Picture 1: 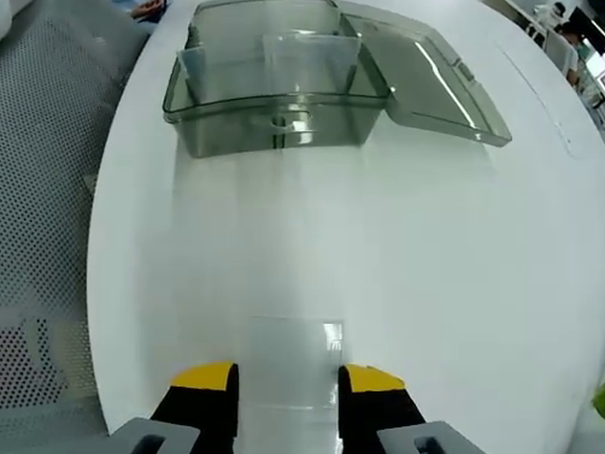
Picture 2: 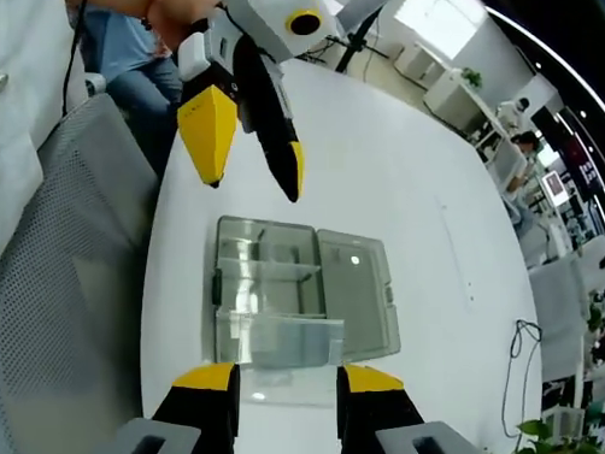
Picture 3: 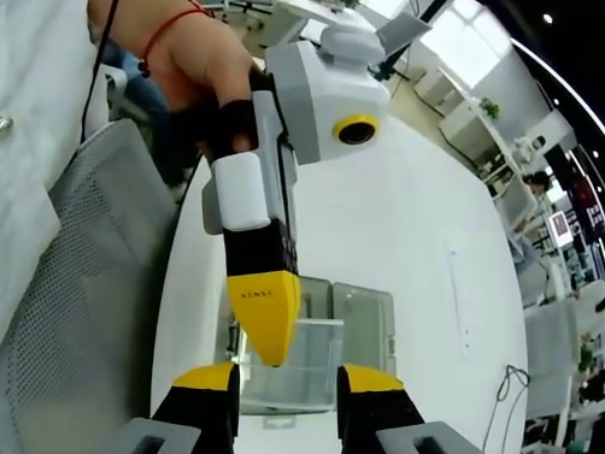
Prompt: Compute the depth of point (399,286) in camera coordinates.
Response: about 0.418 m

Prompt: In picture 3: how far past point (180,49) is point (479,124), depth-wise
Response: about 2.704 m

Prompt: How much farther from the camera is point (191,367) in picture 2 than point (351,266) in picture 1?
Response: 0.085 m

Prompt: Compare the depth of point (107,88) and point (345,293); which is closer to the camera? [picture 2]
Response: point (345,293)

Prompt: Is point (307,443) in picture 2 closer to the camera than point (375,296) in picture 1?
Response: nope

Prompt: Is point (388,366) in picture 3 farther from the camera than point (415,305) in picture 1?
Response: yep

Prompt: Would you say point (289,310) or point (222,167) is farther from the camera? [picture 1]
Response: point (222,167)

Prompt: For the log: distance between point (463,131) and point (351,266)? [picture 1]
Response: about 0.116 m

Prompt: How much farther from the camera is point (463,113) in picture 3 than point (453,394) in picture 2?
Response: 2.604 m

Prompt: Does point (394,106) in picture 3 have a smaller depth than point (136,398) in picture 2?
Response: nope

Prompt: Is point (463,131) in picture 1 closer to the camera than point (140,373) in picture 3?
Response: yep

